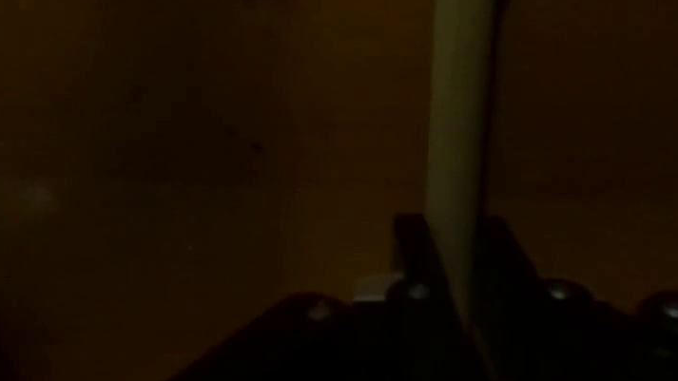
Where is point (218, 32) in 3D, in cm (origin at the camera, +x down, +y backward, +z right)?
(-3.6, -15.8, -2.8)

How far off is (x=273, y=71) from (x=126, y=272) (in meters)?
0.070

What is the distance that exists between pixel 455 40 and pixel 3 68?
0.109 m

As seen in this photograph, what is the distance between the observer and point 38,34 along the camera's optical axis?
6.45 inches

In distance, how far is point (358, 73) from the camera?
157 mm

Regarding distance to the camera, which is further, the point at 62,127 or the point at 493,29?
the point at 62,127

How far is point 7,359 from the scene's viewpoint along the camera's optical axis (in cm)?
20.4

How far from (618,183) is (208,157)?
9.6 cm

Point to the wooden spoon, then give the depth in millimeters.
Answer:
(460,66), 149 millimeters

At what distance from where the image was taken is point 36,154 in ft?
0.578

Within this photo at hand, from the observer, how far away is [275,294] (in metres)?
0.183

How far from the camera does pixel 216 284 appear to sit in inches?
7.26

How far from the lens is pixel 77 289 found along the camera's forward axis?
0.191 m

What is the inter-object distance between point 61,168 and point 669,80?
5.71 inches

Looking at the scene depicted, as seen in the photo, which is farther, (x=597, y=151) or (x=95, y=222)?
(x=95, y=222)

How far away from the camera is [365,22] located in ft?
0.500

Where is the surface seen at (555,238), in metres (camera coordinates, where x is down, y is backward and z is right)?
(0.011, -0.166, 0.051)
